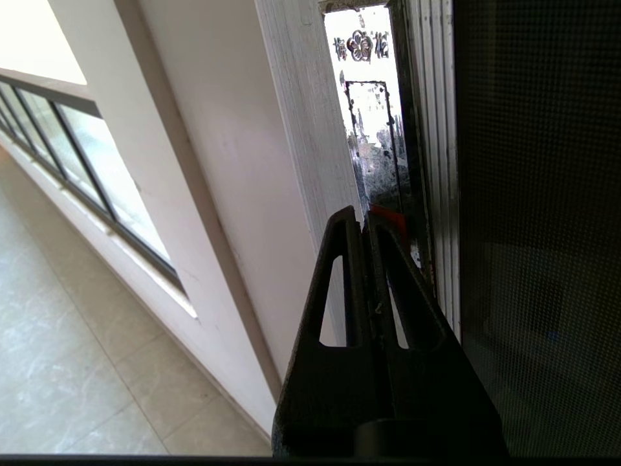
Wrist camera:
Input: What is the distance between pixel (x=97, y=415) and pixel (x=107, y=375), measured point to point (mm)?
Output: My estimate is 216 millimeters.
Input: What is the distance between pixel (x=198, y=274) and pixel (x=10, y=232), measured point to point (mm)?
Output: My estimate is 3539 millimeters.
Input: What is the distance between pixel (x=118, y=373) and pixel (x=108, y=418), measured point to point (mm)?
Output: My estimate is 241 millimeters.
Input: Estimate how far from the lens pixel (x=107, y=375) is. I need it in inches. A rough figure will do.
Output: 81 inches, roughly.
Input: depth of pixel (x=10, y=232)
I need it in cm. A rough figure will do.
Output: It's 381 centimeters away.
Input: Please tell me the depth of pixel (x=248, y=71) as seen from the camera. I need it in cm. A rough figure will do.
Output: Depth: 56 centimeters.
